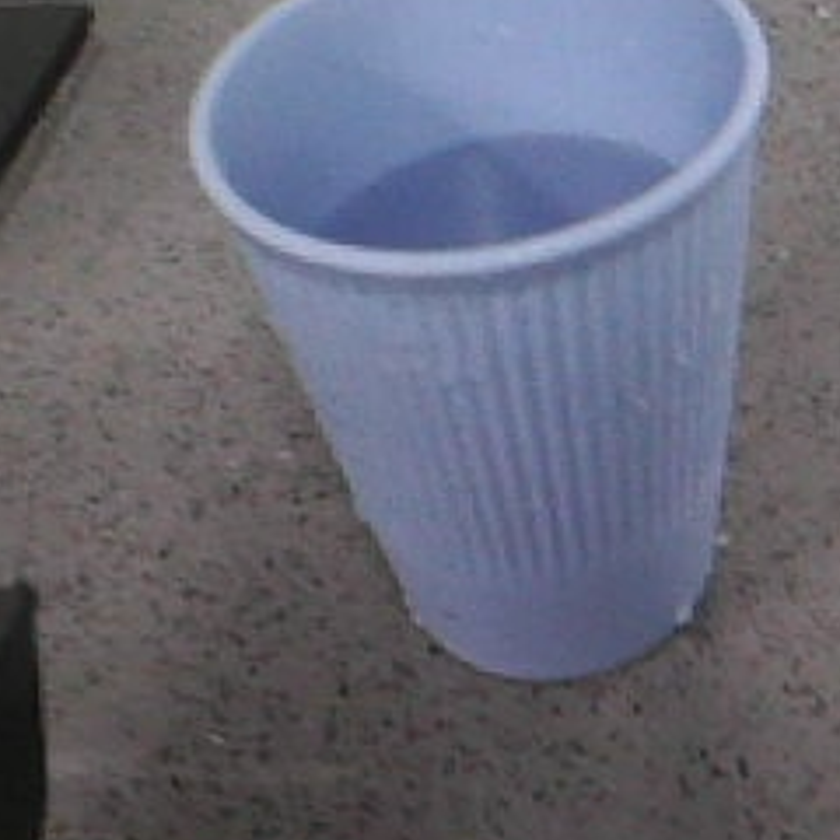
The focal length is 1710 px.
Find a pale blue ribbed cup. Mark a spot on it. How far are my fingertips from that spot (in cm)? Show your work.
Where the fingertips would meet: pixel (498, 698), depth ≈ 11.7 cm
Pale blue ribbed cup: pixel (481, 148), depth ≈ 29.1 cm
Ahead = object depth - fingertip depth = 29.1 - 11.7 = 17.4 cm
Right of the fingertips ≈ -0.2 cm
Down from the fingertips ≈ -4.6 cm
Distance = sqrt(ahead^2 + right^2 + down^2) = sqrt(17.4^2 + (-0.2)^2 + (-4.6)^2) = 18.0 cm
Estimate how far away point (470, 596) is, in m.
0.274
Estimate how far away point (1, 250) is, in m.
0.407
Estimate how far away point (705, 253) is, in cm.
23.6
